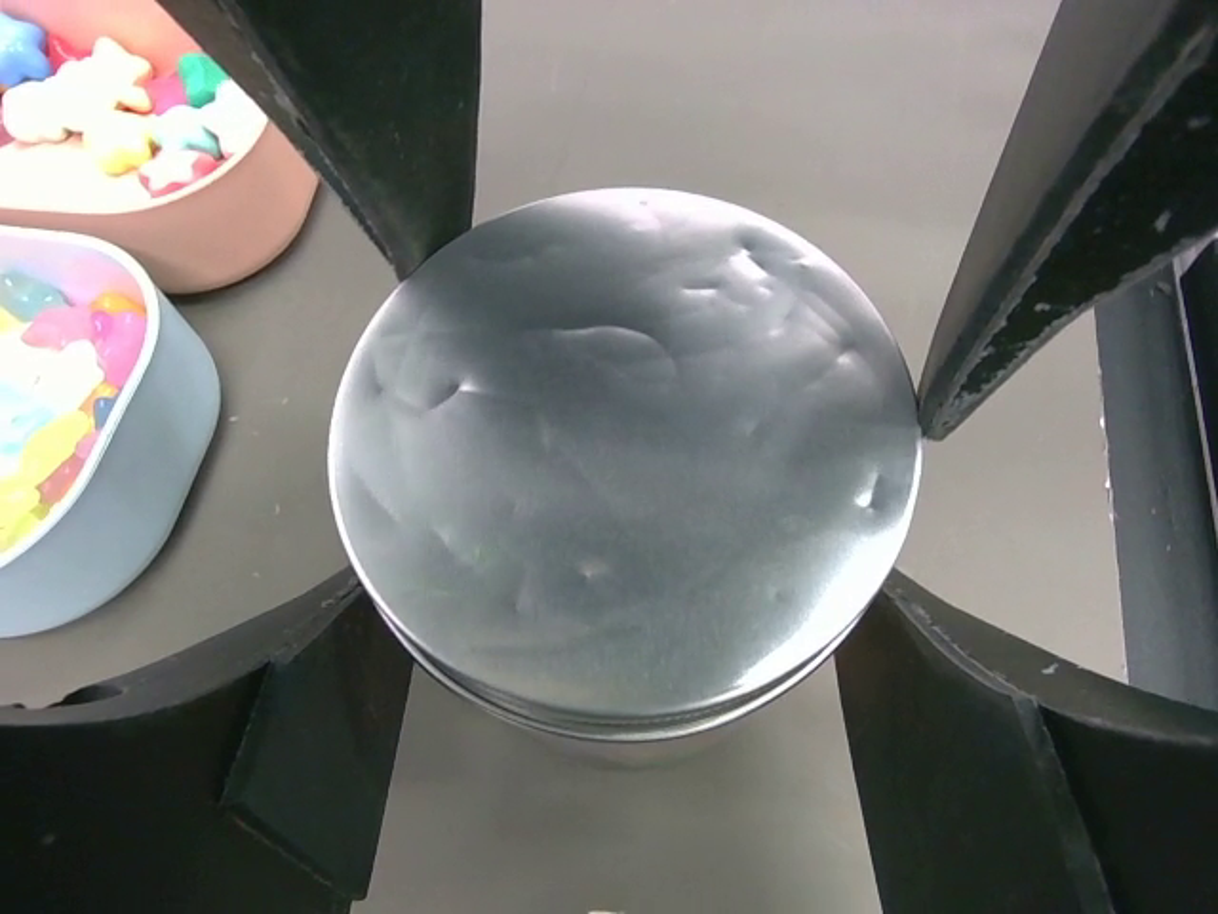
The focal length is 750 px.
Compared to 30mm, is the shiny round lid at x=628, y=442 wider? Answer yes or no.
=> Yes
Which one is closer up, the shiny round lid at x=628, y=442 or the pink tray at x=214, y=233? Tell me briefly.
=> It's the shiny round lid.
